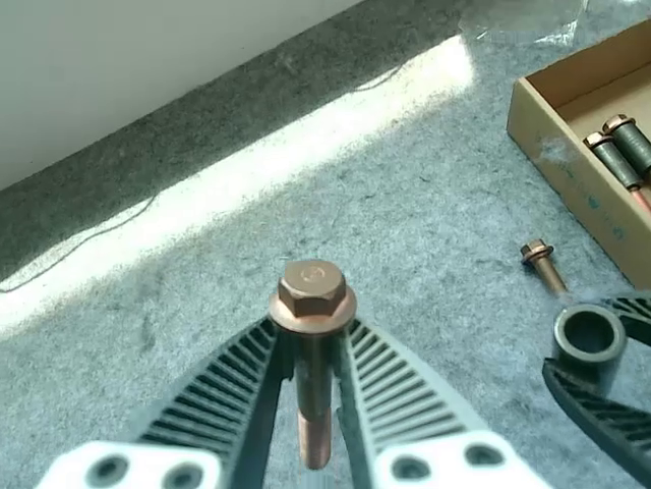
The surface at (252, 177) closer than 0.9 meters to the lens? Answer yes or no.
yes
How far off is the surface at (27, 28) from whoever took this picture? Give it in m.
0.355 meters
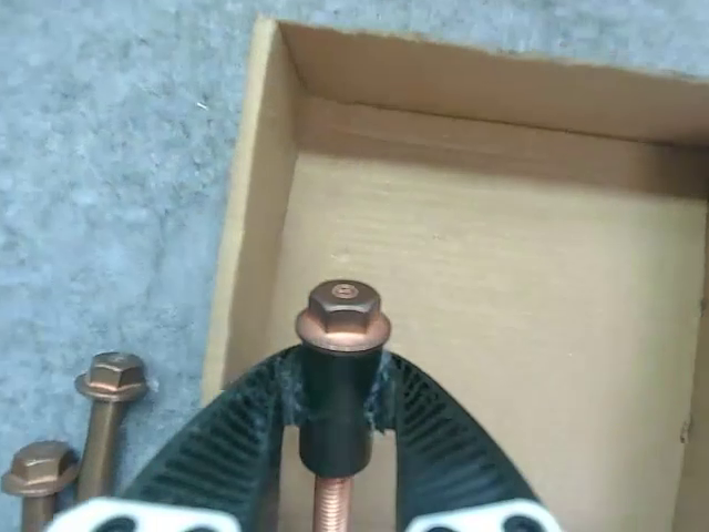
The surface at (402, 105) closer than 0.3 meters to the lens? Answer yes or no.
yes
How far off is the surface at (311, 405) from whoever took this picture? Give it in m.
0.112 meters
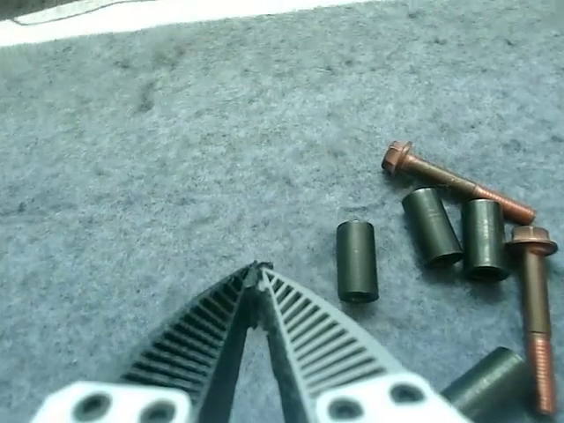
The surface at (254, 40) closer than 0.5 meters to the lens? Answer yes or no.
yes
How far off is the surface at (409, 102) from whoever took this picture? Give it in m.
0.236 meters
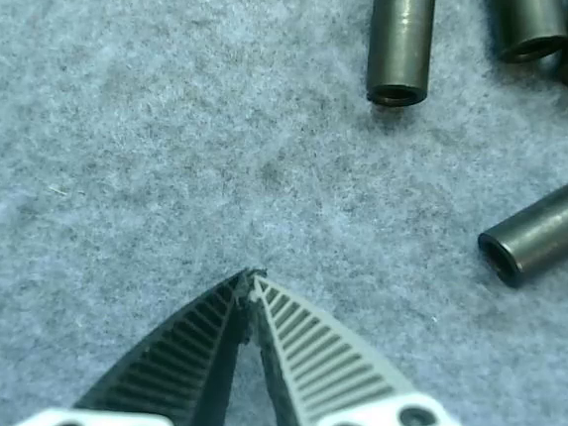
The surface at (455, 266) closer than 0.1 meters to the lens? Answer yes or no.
no
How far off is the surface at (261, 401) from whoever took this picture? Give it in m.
0.132 meters
